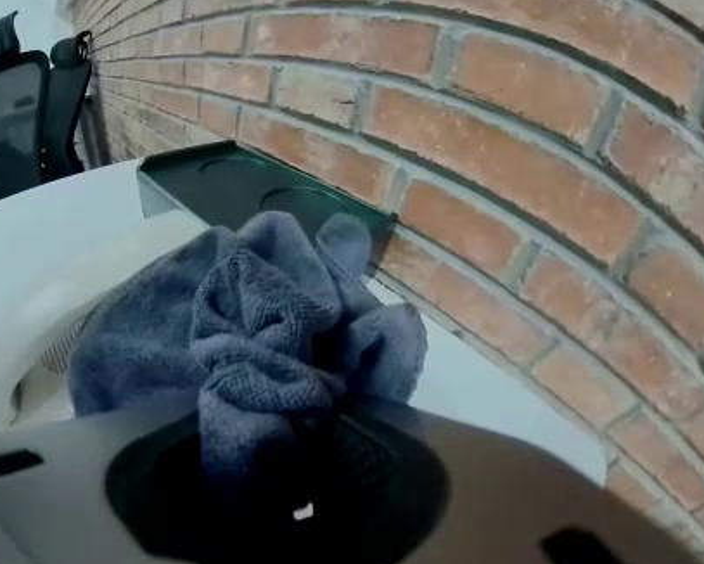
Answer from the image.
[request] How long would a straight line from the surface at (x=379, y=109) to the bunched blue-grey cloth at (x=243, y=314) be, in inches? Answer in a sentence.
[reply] The segment joining the surface at (x=379, y=109) and the bunched blue-grey cloth at (x=243, y=314) has a length of 8.3 inches.
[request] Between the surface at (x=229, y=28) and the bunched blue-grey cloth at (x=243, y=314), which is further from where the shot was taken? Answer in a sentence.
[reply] Depth comparison of the bunched blue-grey cloth at (x=243, y=314) and the surface at (x=229, y=28): the farther is the surface at (x=229, y=28).
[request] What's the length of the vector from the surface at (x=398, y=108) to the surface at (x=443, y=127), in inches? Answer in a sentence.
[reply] The segment joining the surface at (x=398, y=108) and the surface at (x=443, y=127) has a length of 1.6 inches.
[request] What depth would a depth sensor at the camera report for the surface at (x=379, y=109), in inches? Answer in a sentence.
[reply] By my estimate, the surface at (x=379, y=109) is 8.1 inches from the camera.
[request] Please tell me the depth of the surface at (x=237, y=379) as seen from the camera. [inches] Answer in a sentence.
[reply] In camera coordinates, the surface at (x=237, y=379) has a depth of 2.8 inches.
